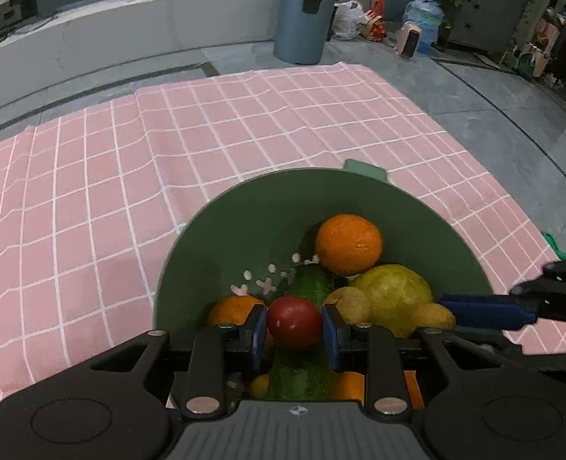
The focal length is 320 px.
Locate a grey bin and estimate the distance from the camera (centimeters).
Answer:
[305,21], 119.8 centimeters

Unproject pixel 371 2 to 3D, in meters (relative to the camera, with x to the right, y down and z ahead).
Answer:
(0.610, -1.637, 1.794)

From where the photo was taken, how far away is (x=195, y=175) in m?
0.296

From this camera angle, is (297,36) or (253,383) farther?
(297,36)

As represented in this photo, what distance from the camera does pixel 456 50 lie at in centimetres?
221.6

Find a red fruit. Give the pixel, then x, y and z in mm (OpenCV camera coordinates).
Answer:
(294, 321), at (5, 40, 135)

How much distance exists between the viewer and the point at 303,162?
329 millimetres

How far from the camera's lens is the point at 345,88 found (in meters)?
0.448

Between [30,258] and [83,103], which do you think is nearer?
[30,258]

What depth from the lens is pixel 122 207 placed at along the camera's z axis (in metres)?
0.262

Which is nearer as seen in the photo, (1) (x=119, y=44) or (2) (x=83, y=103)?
(2) (x=83, y=103)

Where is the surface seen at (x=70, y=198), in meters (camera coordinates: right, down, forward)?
(-0.208, -0.031, 0.261)

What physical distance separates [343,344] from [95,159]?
1.043ft

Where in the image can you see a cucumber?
[311,285]

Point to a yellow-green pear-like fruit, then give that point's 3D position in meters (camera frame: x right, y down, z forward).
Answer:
(395,293), at (0.067, 0.038, 0.180)

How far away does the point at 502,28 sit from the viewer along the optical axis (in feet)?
6.486

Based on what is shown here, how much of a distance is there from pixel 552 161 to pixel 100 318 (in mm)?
2102

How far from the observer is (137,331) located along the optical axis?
0.198m

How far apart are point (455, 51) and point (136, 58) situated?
2519mm

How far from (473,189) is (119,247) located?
0.396 meters

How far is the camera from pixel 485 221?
0.318 m

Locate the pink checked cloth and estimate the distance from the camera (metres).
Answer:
(82,207), 0.256 metres

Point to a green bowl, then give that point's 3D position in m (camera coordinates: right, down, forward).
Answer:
(254, 216), at (-0.019, -0.009, 0.206)
